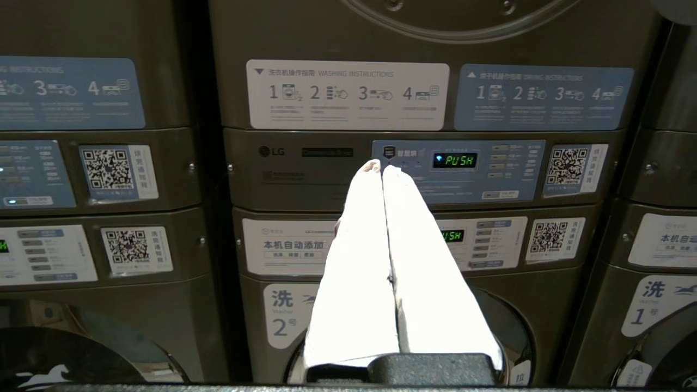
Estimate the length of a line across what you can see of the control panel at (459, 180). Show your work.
Real size: about 10.4 cm
Edges: (459, 140), (459, 204)
Apparent size = 204 - 140 = 64 px
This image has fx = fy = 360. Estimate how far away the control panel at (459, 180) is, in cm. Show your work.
Distance = focal length * real size / apparent size = 360 * 10.4 / 64 = 58.5 cm
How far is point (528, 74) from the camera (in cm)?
51.3
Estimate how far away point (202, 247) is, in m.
0.611
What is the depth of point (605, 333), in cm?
72.5
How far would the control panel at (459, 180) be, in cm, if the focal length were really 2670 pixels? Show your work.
Distance = focal length * real size / apparent size = 2670 * 10.4 / 64 = 433.9 cm
